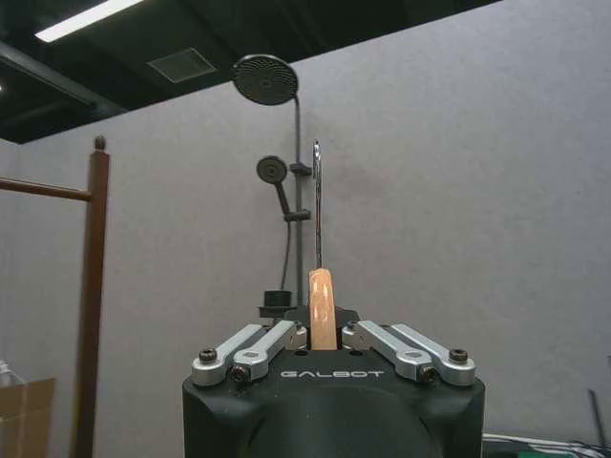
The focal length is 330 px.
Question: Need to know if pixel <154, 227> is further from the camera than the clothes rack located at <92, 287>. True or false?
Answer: True

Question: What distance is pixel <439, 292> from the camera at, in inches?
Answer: Approx. 39.8 inches

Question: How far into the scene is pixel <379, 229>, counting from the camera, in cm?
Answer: Approx. 111.8 centimeters

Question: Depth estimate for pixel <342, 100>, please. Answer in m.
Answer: Approx. 1.255 meters

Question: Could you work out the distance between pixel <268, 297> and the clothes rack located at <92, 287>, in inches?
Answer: Approx. 22.9 inches

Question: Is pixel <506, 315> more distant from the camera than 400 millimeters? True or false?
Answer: True

